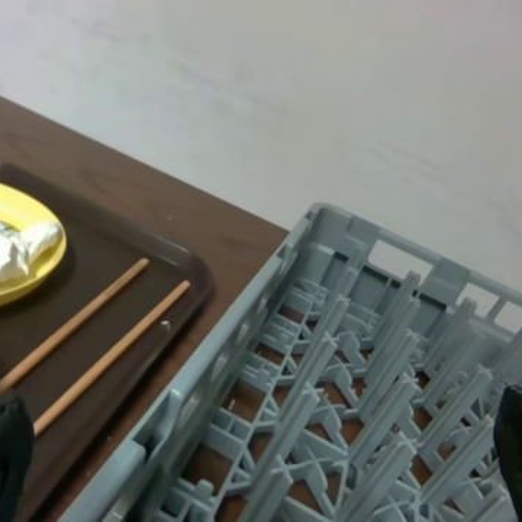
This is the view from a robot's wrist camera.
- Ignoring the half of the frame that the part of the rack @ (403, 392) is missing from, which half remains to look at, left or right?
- right
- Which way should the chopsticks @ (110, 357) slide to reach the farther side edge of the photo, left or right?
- right
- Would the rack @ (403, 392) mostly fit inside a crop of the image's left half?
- no
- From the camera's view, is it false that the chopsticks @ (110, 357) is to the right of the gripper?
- yes
